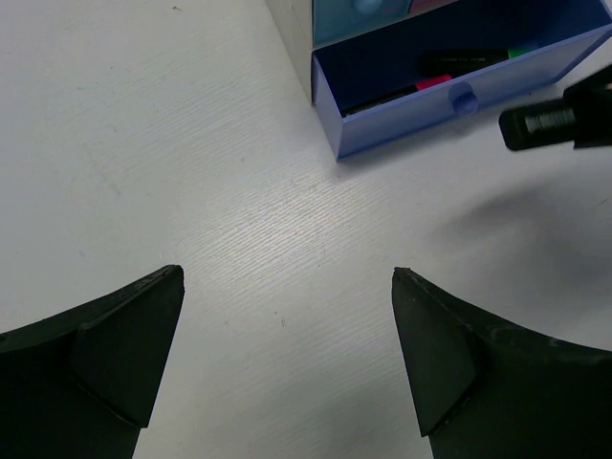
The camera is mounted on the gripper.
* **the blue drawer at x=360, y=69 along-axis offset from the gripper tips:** 263 mm
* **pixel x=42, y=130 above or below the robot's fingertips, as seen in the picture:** above
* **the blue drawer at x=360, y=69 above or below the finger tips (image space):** above
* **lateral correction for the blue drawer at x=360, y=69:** right
